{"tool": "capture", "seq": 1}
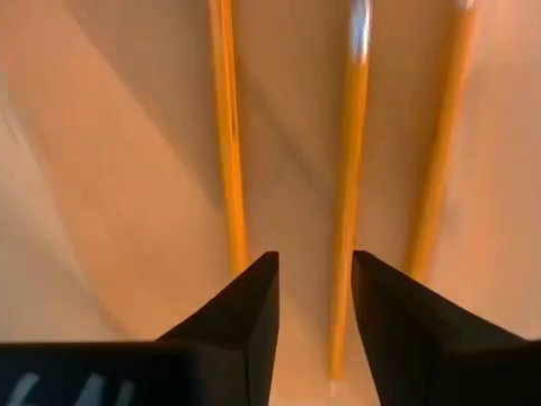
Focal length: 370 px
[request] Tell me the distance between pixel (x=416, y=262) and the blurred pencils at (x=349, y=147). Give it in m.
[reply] about 0.057 metres
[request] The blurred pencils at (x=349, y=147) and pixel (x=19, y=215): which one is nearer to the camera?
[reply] the blurred pencils at (x=349, y=147)
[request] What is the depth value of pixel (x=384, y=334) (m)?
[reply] about 0.079 metres
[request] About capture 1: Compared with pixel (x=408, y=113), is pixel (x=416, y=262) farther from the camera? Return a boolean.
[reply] true
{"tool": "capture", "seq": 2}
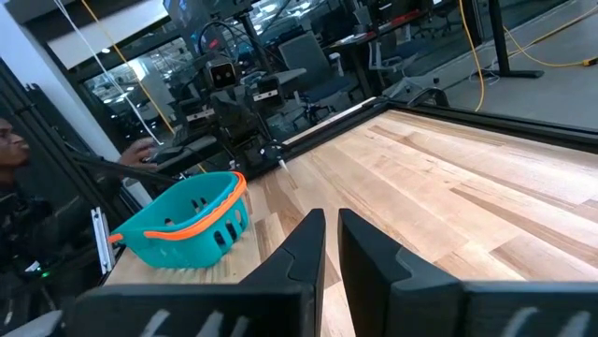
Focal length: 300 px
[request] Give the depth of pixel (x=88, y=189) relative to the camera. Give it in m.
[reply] about 0.677 metres
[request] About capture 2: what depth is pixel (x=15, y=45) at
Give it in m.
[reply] about 2.187 metres
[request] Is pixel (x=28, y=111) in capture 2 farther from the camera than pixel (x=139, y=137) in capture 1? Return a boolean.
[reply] true
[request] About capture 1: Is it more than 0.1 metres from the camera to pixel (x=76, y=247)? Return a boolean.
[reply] true
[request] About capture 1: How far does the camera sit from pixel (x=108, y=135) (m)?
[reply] about 0.142 metres
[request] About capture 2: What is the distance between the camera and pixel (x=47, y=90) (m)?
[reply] about 2.318 metres
